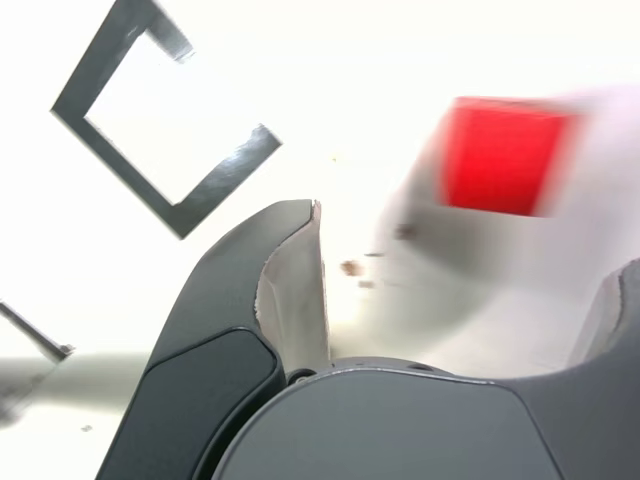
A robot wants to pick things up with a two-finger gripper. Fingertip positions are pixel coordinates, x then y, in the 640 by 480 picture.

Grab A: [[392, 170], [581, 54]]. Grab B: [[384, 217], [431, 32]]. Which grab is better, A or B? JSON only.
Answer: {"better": "A", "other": "slips"}

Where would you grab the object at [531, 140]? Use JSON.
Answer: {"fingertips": [[457, 226], [540, 45]]}

